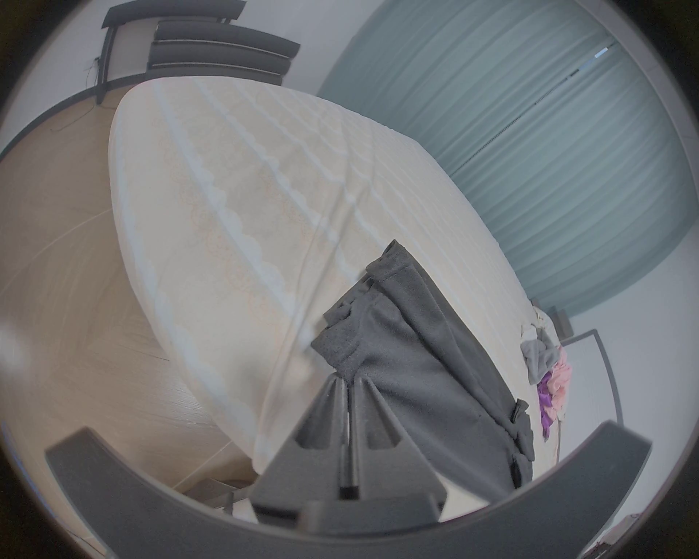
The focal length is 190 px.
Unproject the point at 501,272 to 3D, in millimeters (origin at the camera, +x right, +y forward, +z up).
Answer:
(642, 663, 28)

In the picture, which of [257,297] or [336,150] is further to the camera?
[336,150]

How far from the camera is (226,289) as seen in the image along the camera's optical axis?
4.44 inches

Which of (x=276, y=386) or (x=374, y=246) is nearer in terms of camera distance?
(x=276, y=386)

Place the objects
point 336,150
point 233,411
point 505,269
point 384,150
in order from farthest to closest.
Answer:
point 505,269
point 384,150
point 336,150
point 233,411

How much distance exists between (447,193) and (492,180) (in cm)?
93.0

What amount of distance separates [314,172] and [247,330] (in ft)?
0.670

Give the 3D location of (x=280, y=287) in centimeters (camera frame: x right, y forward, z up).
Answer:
(-5.1, 13.6, -0.6)

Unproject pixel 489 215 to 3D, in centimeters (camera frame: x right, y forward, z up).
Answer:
(113.2, 125.7, 51.7)

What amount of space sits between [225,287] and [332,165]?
230mm

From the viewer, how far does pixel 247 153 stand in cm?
17.2

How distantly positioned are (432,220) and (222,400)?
45.0 cm

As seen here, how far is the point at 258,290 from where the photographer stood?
0.125 metres

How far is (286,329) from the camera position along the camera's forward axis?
0.410 ft

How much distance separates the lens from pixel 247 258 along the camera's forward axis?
0.130 m

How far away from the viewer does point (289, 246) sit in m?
0.156

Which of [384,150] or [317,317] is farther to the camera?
[384,150]

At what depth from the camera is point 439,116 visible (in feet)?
3.679

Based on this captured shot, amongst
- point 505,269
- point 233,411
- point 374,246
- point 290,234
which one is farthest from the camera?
point 505,269

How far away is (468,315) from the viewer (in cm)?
29.6

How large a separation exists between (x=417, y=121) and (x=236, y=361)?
188.9 centimetres

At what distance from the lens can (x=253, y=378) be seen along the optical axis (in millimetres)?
100

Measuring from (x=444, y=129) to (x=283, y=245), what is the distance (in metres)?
1.738
